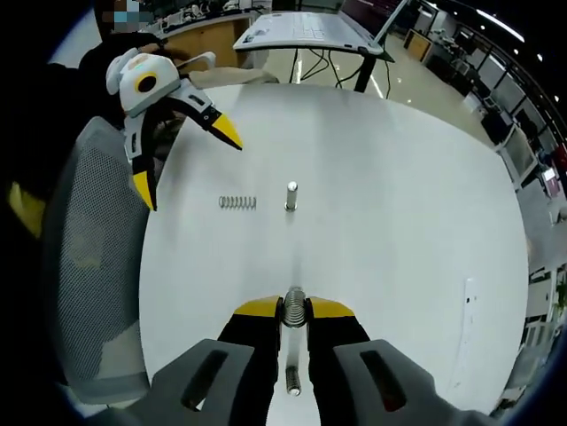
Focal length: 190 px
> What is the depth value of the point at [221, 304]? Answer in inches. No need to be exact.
8 inches
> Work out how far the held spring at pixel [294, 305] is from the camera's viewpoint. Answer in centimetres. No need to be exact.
11 centimetres
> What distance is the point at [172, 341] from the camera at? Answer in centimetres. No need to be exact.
19 centimetres
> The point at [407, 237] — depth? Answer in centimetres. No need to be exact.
25 centimetres
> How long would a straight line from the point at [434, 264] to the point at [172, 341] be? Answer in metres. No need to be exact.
0.43 metres
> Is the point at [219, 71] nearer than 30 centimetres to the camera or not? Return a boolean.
false
